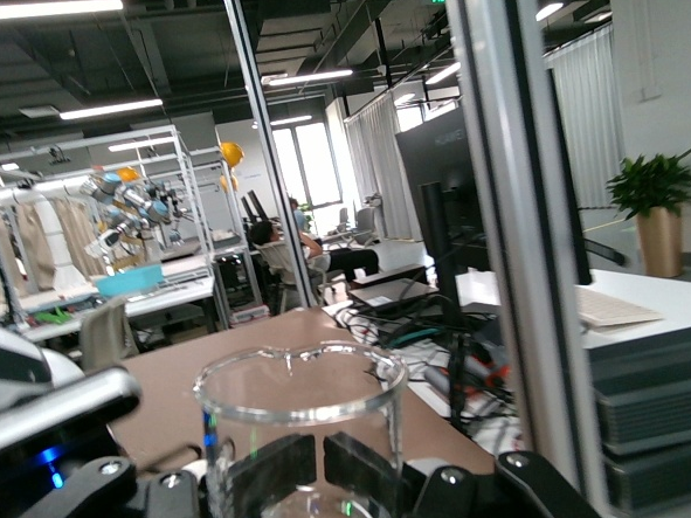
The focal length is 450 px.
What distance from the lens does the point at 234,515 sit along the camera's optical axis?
92mm

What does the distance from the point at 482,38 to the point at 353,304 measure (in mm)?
1038

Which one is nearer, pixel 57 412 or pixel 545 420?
pixel 57 412

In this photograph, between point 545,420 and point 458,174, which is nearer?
point 545,420

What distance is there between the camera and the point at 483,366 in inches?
27.97

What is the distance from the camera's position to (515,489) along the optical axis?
9.4 cm

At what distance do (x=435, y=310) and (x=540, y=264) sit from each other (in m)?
0.731

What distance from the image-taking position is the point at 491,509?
0.316ft

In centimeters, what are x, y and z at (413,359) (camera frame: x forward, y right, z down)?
(87.5, 13.2, 19.6)

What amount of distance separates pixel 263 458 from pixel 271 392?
34 mm

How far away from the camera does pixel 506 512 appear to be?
95 mm

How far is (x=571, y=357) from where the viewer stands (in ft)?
0.967

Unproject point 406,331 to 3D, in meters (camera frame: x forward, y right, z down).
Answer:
(0.968, 0.131, 0.156)

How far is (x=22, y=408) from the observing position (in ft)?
0.570

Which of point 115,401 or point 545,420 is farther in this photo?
point 545,420

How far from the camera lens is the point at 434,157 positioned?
36.59 inches

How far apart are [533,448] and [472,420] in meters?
0.302
